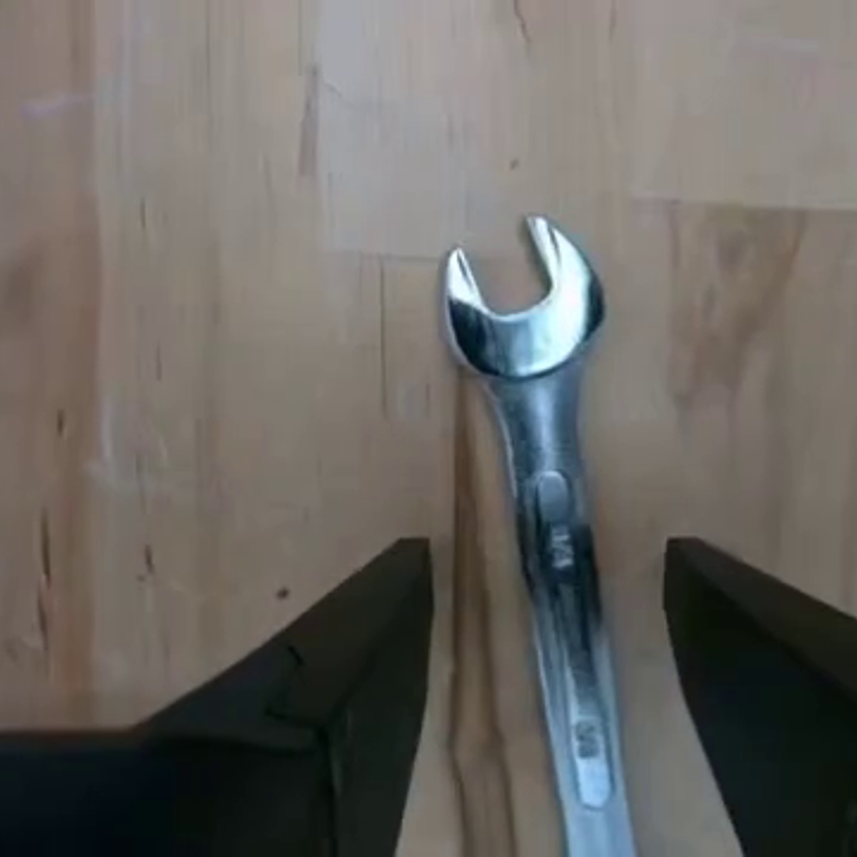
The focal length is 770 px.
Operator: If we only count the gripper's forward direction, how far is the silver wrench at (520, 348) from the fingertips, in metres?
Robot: Looks like 0.007 metres.
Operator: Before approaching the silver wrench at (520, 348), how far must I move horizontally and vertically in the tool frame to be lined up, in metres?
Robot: Move the gripper 0.005 metres to the left and 0.029 metres up.
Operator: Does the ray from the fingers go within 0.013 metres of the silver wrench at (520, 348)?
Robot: No
